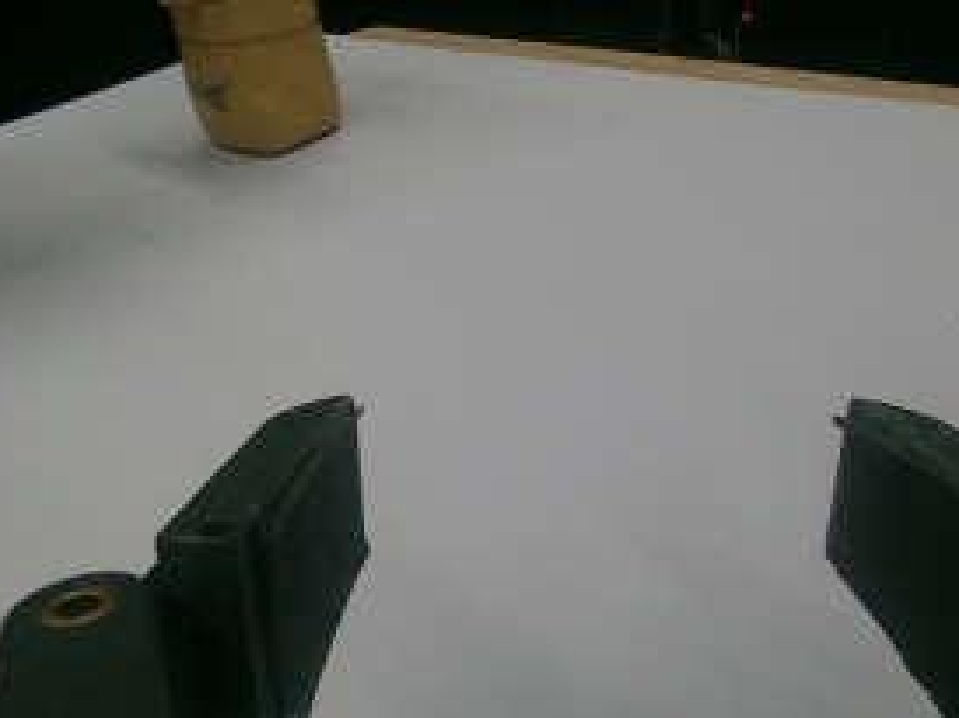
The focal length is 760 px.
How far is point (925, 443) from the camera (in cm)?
8.9
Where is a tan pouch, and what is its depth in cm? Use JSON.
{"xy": [257, 61], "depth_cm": 38.2}
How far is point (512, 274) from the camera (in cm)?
29.1
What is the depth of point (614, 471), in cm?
20.6
